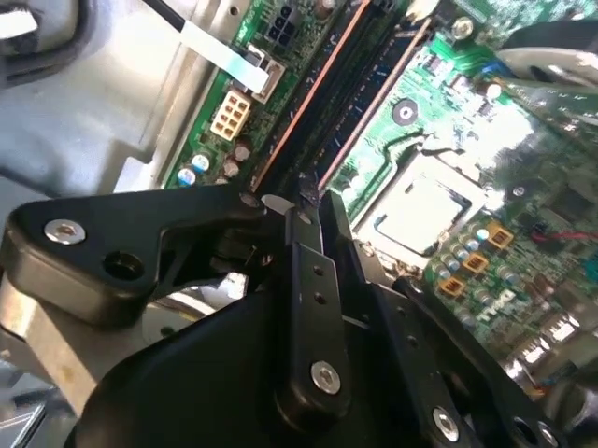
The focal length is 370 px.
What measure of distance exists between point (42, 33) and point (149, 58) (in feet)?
0.14

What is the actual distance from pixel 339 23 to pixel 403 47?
2.6cm

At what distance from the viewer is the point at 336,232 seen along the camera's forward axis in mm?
132

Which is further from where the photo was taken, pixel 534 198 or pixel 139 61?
pixel 534 198

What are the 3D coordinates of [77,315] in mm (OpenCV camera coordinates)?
(-39, 17, 65)

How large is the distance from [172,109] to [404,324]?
14.7cm

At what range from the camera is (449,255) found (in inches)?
7.92

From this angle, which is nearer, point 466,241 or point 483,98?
point 483,98

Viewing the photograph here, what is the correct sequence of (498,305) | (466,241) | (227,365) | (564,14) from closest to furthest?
1. (227,365)
2. (564,14)
3. (466,241)
4. (498,305)

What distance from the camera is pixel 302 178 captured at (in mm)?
158

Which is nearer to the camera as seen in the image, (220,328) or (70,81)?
(220,328)

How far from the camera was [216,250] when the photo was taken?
0.339 feet

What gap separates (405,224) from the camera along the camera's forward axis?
0.625 ft

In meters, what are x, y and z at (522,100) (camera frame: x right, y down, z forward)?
(0.097, -0.053, 0.157)

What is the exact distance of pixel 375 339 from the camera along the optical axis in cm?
8.6

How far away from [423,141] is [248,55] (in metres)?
0.09

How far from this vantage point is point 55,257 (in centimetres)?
6.3

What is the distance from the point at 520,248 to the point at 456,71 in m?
0.11

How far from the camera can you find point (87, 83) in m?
0.17

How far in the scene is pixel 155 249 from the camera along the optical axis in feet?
0.25

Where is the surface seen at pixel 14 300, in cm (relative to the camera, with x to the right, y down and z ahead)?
(-5.2, 1.4, 6.7)

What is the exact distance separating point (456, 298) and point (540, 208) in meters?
0.07

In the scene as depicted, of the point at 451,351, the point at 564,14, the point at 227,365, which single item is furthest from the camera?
the point at 564,14
